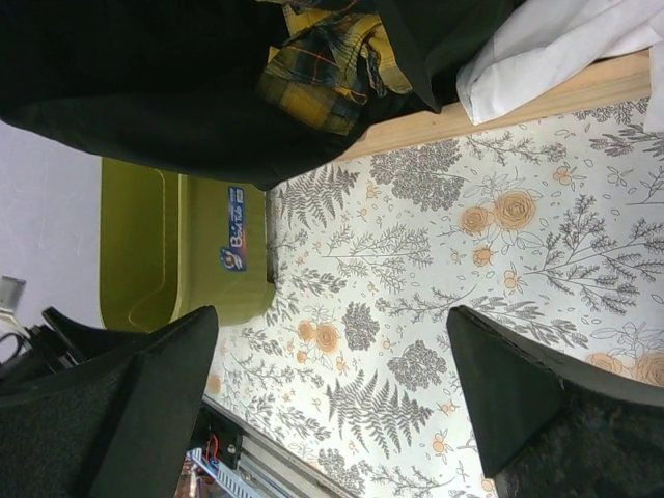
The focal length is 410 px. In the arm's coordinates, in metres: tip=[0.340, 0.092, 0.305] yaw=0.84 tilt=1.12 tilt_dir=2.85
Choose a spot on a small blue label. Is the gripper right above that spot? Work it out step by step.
Small blue label: pixel (233, 253)
Where the gripper would land: (551, 293)
Error right in the picture ≈ -0.371 m
Error up in the picture ≈ 0.051 m
Picture right, in the arm's axes = (cos(yaw), sin(yaw)) = (cos(0.84), sin(0.84)) = (0.667, 0.745)
Picture up, in the arm's axes = (-sin(yaw), cos(yaw)) = (-0.745, 0.667)
Move = error right * picture right + error up * picture up = -0.371 * (0.667, 0.745) + 0.051 * (-0.745, 0.667) = (-0.285, -0.242) m
Target = tip + move = (0.340, 0.092) + (-0.285, -0.242) = (0.055, -0.150) m
Length of the move = sqrt((-0.285)^2 + (-0.242)^2) = 0.374 m
Lined up (within 0.02 m)? 0.374 >= 0.02, so no
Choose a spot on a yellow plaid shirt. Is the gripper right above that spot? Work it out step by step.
Yellow plaid shirt: pixel (337, 56)
Where the gripper would land: (551, 293)
Error right in the picture ≈ -0.152 m
Error up in the picture ≈ 0.233 m
Picture right, in the arm's axes = (cos(yaw), sin(yaw)) = (cos(0.84), sin(0.84)) = (0.667, 0.745)
Picture up, in the arm's axes = (-sin(yaw), cos(yaw)) = (-0.745, 0.667)
Move = error right * picture right + error up * picture up = -0.152 * (0.667, 0.745) + 0.233 * (-0.745, 0.667) = (-0.275, 0.042) m
Target = tip + move = (0.340, 0.092) + (-0.275, 0.042) = (0.065, 0.134) m
Length of the move = sqrt((-0.275)^2 + 0.042^2) = 0.278 m
Lined up (within 0.02 m)? 0.278 >= 0.02, so no
